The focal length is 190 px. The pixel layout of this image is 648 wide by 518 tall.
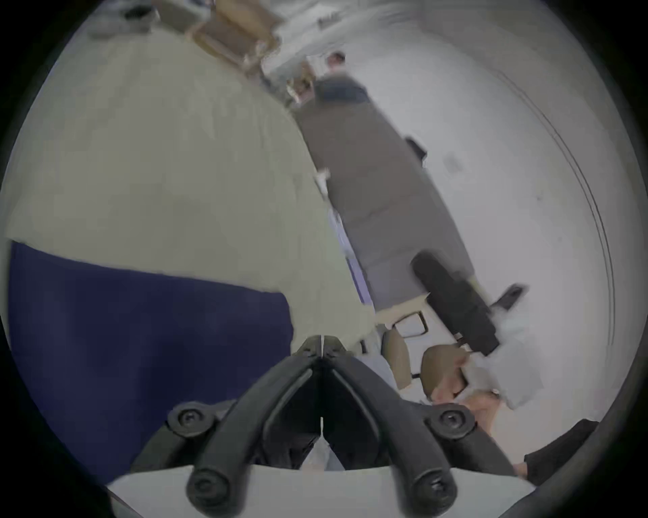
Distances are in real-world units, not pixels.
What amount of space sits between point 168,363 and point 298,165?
0.657 m

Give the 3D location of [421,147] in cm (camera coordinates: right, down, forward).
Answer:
(95.4, -109.5, 151.6)

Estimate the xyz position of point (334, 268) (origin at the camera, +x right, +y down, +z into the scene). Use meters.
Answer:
(0.028, 0.025, 0.528)

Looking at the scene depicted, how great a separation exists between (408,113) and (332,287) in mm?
2442

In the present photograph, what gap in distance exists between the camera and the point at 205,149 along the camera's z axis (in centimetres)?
26.6

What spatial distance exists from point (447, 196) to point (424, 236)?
1.472 m

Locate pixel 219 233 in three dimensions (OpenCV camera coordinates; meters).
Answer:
(-0.151, -0.037, 0.249)

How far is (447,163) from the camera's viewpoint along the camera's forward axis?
157.3 centimetres

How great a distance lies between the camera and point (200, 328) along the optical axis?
0.175 meters

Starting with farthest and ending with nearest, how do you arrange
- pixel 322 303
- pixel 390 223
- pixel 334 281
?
pixel 390 223
pixel 334 281
pixel 322 303

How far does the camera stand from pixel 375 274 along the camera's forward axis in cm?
66.6

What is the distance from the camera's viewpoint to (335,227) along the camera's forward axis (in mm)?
651

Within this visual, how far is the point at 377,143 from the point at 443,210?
0.360 metres

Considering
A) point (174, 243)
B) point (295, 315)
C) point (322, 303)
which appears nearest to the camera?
point (174, 243)

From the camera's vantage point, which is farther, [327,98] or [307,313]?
[327,98]

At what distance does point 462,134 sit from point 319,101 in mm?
1781

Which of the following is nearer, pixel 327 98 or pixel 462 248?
pixel 462 248

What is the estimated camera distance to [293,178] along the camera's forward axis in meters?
0.537

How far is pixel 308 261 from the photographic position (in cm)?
43.1

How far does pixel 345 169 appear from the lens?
709 mm

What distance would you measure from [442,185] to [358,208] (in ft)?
5.013

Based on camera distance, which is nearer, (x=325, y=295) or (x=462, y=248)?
(x=325, y=295)

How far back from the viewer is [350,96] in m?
0.662
